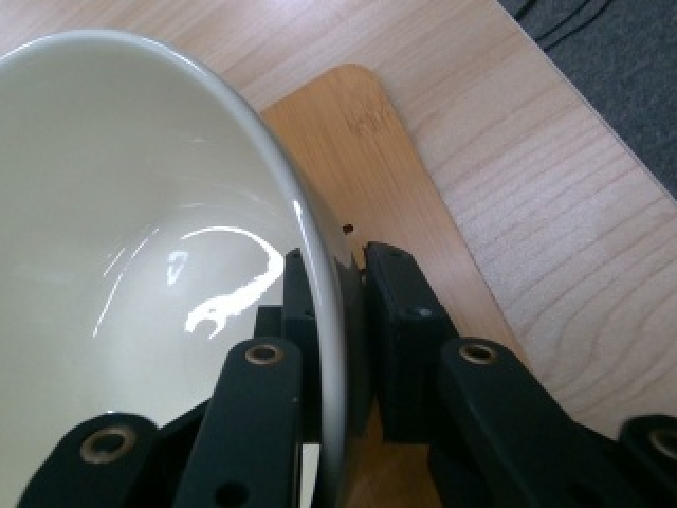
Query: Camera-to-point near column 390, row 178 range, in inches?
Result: That's 5.7 inches.
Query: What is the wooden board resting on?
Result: The wooden board is resting on a light wood-grain table.
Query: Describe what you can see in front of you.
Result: A shiny, cream-coloured bowl fills the left side of the view, with my black gripper fingers on either side of its rim. Beneath it is a wooden board with rounded corners, lying on a light wood-grain table. Dark carpet and some black cables show in the top right corner.
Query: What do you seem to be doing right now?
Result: I seem to be gripping a bowl by its rim, either to pick it up or to put it down.
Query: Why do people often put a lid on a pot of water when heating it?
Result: A lid traps heat and steam, so the water boils sooner.
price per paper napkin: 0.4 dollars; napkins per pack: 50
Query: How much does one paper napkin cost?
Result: One paper napkin costs 0.4 dollars.
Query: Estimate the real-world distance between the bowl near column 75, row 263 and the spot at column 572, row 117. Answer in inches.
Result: That's roughly 7.1 inches.
